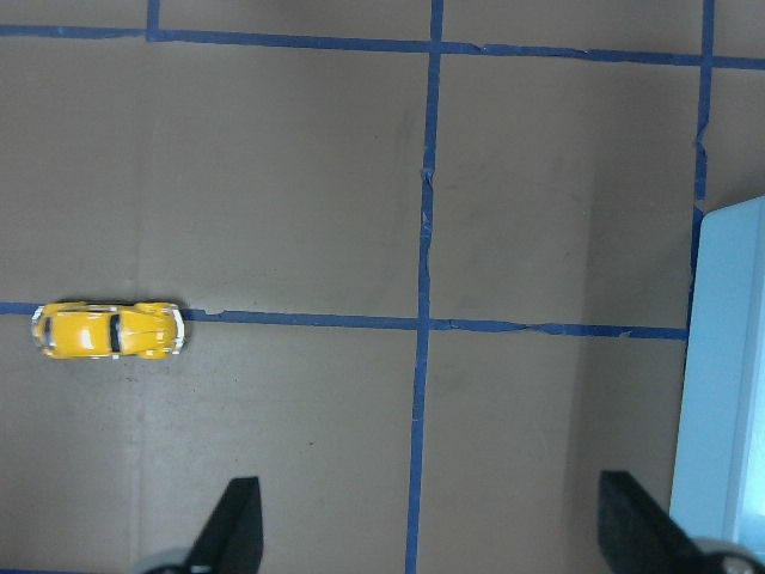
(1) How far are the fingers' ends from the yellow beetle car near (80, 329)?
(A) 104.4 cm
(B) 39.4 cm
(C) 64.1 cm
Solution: B
